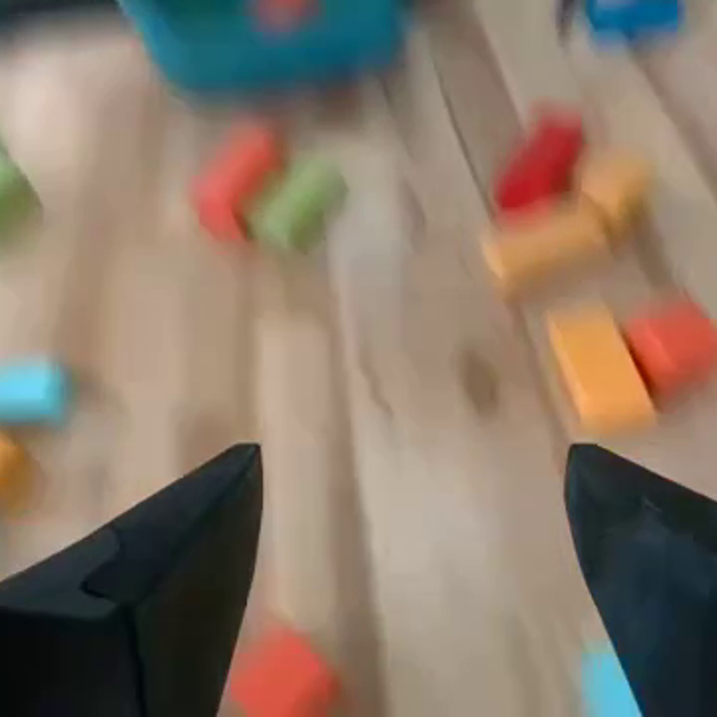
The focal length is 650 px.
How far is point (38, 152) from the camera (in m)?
0.450
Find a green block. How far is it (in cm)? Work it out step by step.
Pixel: (293, 208)
Edge pixels: (272, 188), (325, 219)
Size in pixels = √((325 - 272)² + (219 - 188)²) = 61 px
True size ≈ 3.6 cm
Depth = focal length · true size / size in pixels = 650 · 3.6 / 61 = 38.4 cm
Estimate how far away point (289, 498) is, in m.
0.296
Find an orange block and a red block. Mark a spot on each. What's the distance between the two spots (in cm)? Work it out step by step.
Orange block: pixel (594, 361), depth ≈ 29.9 cm
Red block: pixel (532, 182), depth ≈ 34.5 cm
Offset in the image plane ≈ 9.7 cm
Depth offset = 34.5 - 29.9 = 4.6 cm
Straight-line distance = √(offset in the image plane² + depth offset²) = √(9.7² + 4.6²) = 10.7 cm
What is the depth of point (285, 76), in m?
0.442
